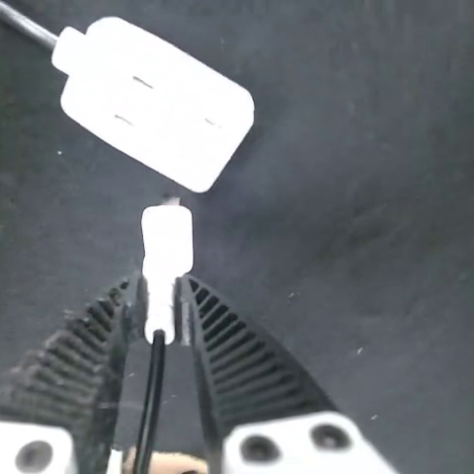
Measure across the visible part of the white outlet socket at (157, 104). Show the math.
Actual size ≈ 5.7 cm
Endpoints: (56, 44), (234, 150)
Size in pixels = √((234 - 56)² + (150 - 44)²) = 207 px
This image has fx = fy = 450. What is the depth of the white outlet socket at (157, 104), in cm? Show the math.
Distance from the camera = focal length × actual size / size in pixels = 450 × 5.7 / 207 = 12.4 cm
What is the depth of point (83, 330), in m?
0.102
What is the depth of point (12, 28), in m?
0.132
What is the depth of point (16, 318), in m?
0.187
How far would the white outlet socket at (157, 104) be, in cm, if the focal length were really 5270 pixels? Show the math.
Distance from the camera = focal length × actual size / size in pixels = 5270 × 5.7 / 207 = 145.1 cm
